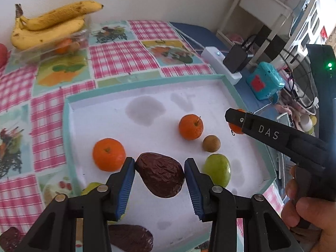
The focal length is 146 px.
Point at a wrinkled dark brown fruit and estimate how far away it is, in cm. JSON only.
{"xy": [160, 175], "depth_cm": 10.3}
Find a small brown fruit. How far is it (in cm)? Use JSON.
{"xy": [211, 143], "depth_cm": 19.9}
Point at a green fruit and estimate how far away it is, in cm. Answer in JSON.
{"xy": [218, 170], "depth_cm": 17.0}
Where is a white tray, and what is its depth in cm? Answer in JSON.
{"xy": [98, 121], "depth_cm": 19.6}
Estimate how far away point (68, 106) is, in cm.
17.6
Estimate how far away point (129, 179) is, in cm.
9.7
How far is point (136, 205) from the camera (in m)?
0.157
